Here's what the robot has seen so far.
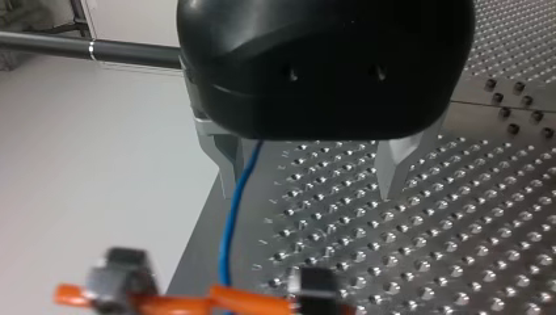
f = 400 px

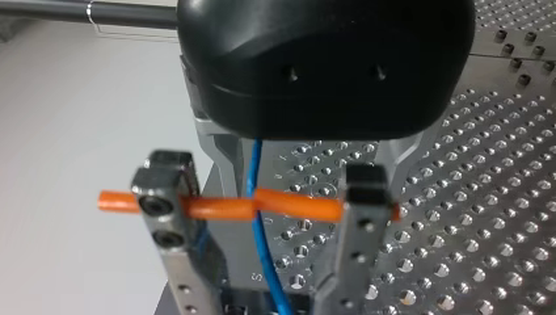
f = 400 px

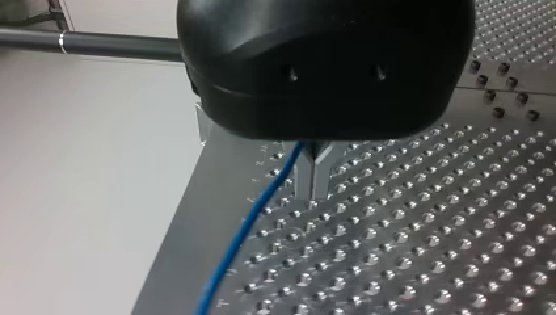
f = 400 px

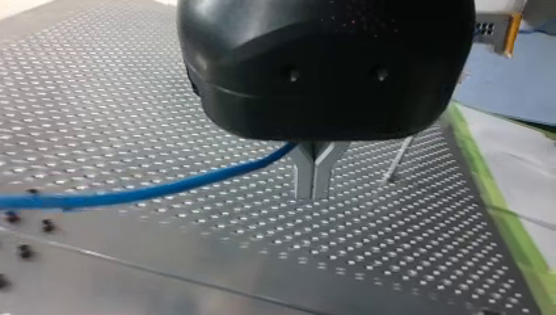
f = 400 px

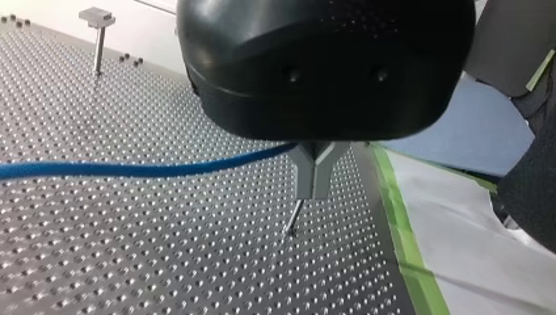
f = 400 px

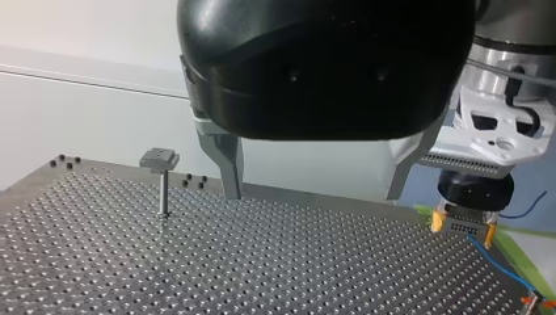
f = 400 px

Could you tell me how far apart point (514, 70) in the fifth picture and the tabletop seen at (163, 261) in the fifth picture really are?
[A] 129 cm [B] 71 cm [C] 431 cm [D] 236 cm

[A] 129 cm

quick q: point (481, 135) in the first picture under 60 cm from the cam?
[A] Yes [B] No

[A] Yes

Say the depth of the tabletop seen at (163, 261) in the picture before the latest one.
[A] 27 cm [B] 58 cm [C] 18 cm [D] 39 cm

[D] 39 cm

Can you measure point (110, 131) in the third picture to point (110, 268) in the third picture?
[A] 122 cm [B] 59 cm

[B] 59 cm

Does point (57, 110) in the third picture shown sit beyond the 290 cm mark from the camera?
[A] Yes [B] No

[B] No

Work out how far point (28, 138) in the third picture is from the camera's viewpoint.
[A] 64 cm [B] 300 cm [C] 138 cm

[C] 138 cm

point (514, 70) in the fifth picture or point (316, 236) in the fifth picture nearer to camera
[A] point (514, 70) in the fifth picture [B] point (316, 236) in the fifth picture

[B] point (316, 236) in the fifth picture

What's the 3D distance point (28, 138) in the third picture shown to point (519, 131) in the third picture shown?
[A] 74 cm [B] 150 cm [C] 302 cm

[B] 150 cm

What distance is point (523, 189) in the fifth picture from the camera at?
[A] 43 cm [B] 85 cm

[B] 85 cm

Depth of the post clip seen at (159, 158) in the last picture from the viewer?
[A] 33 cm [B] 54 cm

[B] 54 cm

